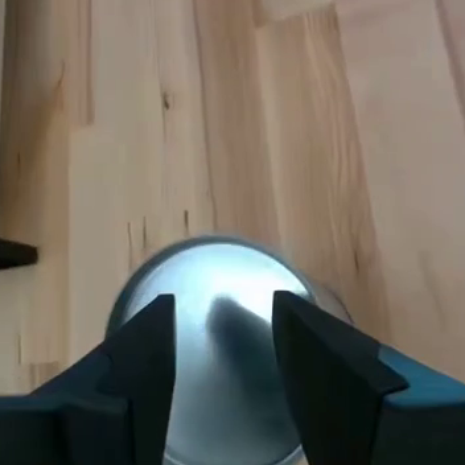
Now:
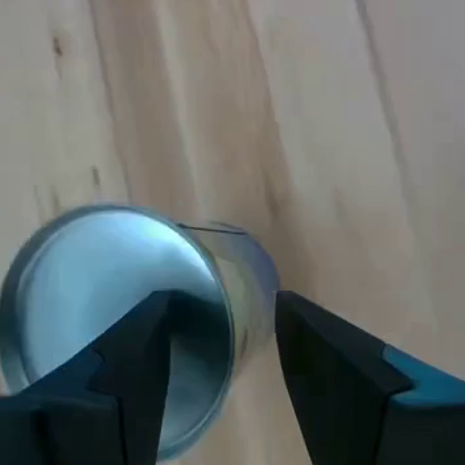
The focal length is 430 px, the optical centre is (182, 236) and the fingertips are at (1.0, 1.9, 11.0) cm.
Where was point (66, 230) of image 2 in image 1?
[170, 262]
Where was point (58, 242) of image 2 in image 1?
[163, 273]
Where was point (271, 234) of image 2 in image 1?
[353, 291]
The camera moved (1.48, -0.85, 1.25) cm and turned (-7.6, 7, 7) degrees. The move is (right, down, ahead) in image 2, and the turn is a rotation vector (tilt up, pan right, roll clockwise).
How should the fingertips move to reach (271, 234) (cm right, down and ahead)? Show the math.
Match in image 1: (353, 291)
Lens distortion: small
With the camera's turn undone = (353, 291) rotated by (7.6, -7, -7) degrees = (296, 216)
Shift in x = 296 - 271 = 25 px
Pixels from centre = 296 - 182 = 114 px
Depth = (focal length * move right - pixels from centre * move ahead) / shift = (430 * 1.48 - 114 * 1.25) / 25 = (636.4 - 142.5) / 25 = 493.9 / 25 = 19.8 cm
Right of the camera = (x - centre x) * depth / focal length = (271 - 182) * 19.8 / 430 = 4.1 cm
Down from the camera = (y - centre y) * depth / focal length = (234 - 236) * 19.8 / 430 = -0.1 cm
Offset = (right, down, depth) - fingertips = (4.1, -0.1, 19.8) - (1.0, 1.9, 11.0) = (3.1, -2.0, 8.8) cm
Is that point where the fingertips would close? no
